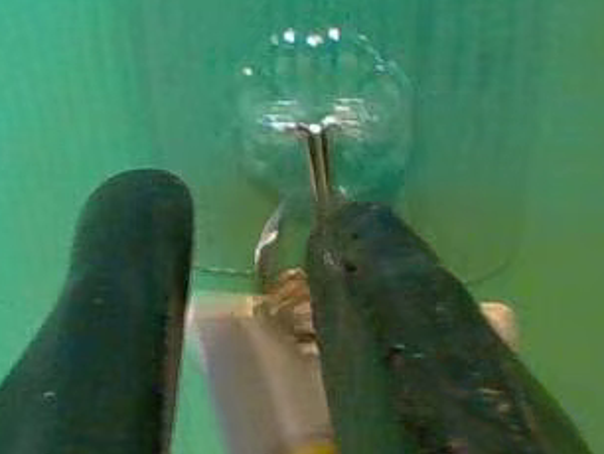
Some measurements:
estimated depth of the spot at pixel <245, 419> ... 0.142 m
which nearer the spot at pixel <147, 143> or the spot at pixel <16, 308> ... The spot at pixel <147, 143>
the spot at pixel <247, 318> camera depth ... 0.138 m
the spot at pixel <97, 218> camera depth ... 0.095 m
